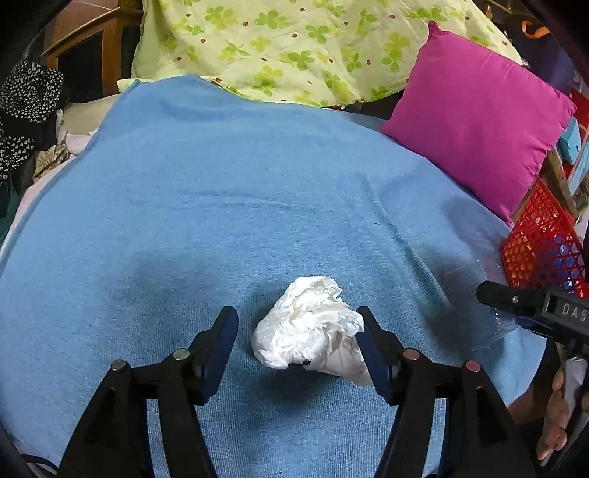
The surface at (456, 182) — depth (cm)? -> Looks like 37.2 cm.
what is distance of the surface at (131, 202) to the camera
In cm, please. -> 19.8 cm, roughly.
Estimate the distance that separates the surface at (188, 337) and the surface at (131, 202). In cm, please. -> About 17.1 cm, straight-line.
